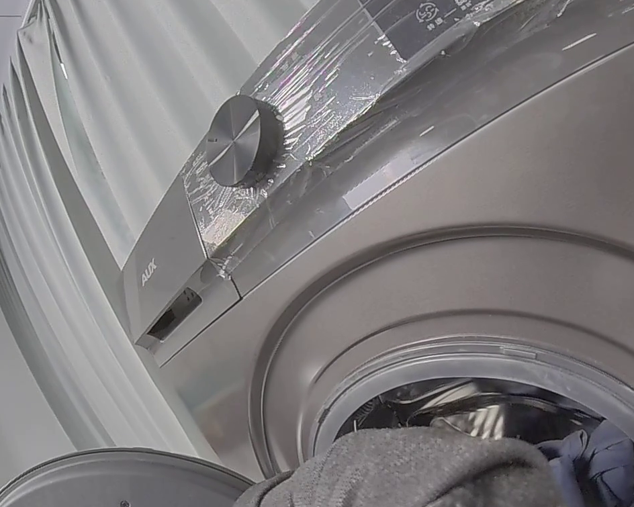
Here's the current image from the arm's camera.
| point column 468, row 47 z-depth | 146 millimeters |
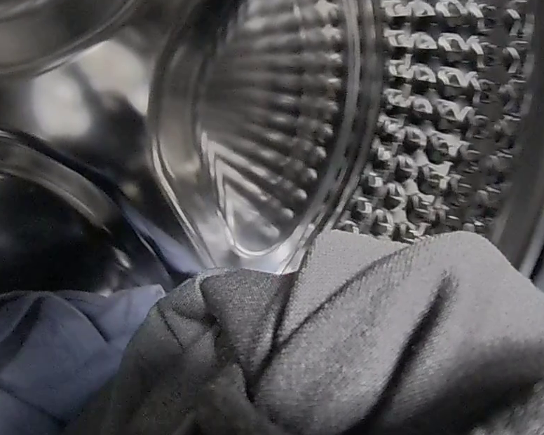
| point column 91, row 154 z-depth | 231 millimeters |
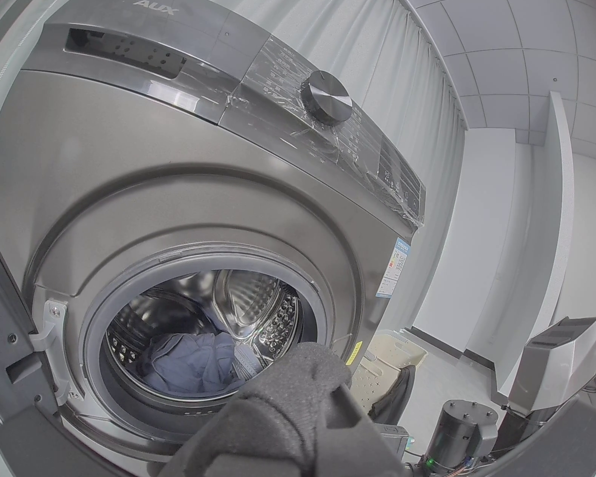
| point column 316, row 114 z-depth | 169 millimeters |
